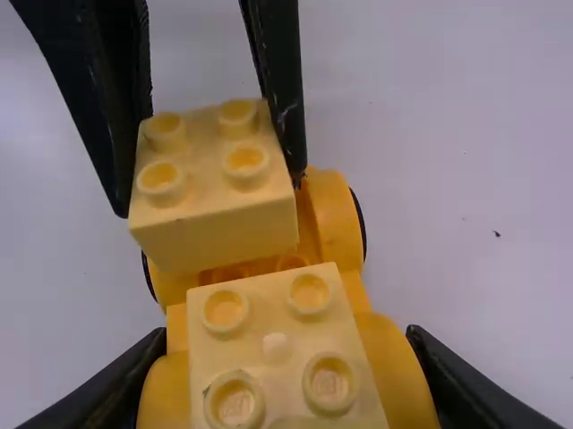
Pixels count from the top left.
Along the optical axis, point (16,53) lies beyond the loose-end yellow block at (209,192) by 14 cm.
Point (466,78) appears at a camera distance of 18 cm.
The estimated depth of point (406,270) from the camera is 11 cm.
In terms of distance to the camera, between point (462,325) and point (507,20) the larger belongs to point (507,20).
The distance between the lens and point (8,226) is 13 cm.
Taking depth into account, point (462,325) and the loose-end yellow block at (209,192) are 8 cm apart.
